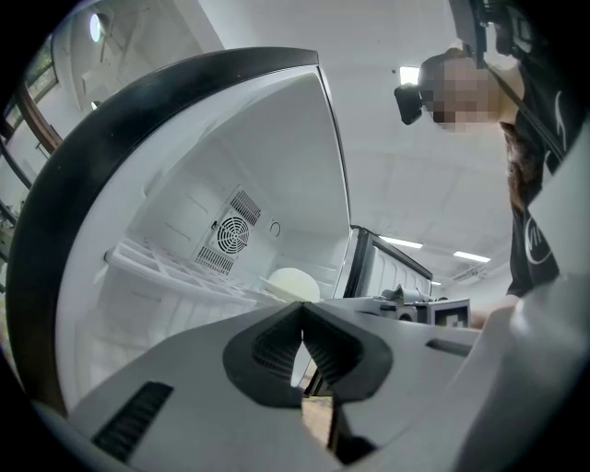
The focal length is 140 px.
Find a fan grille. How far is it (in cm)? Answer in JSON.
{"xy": [230, 235], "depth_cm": 27.8}
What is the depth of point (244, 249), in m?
0.33
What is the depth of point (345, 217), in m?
0.33
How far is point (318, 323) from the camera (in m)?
0.08
